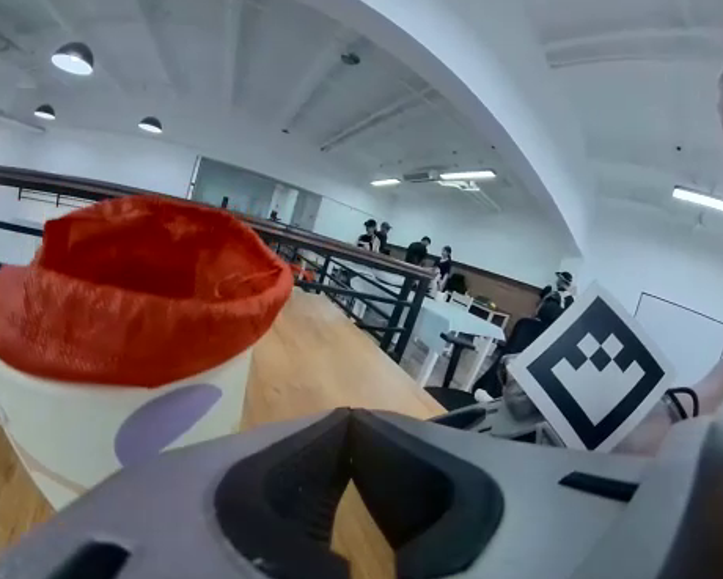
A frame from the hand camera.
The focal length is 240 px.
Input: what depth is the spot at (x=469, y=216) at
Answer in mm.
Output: 5493 millimeters.
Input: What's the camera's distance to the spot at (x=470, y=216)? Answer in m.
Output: 5.463 meters.
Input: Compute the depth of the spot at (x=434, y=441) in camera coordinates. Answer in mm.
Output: 71 millimeters.
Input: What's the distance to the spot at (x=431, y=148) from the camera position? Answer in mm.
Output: 4490 millimeters.
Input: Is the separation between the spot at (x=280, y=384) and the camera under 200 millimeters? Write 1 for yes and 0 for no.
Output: 0
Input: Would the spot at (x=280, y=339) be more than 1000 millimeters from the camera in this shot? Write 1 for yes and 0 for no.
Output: 0
